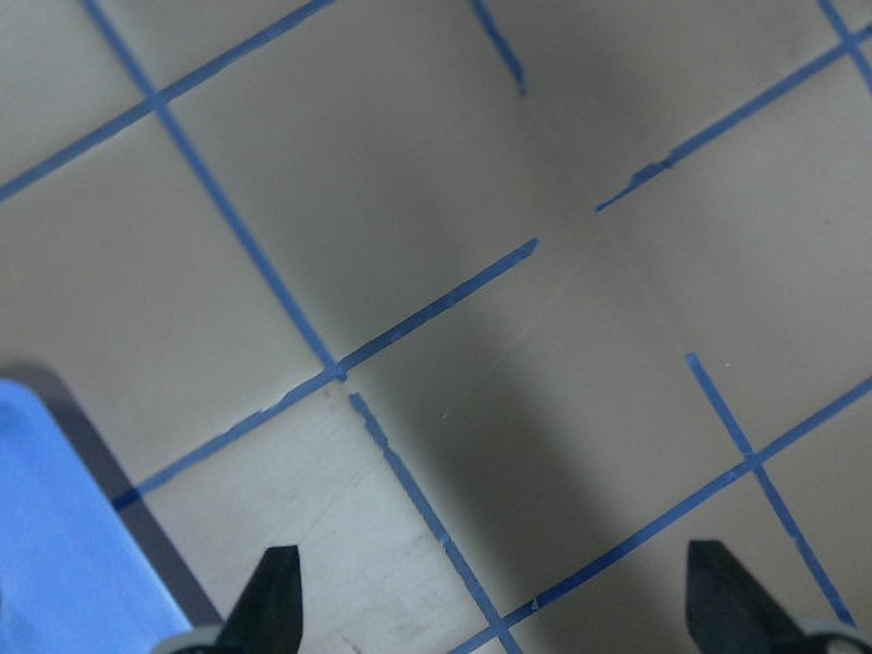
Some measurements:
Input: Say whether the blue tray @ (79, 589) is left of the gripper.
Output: yes
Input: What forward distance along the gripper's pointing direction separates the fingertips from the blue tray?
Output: 28.5cm
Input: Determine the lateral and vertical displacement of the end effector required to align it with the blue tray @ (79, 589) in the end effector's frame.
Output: 28.1cm to the left; 16.8cm down
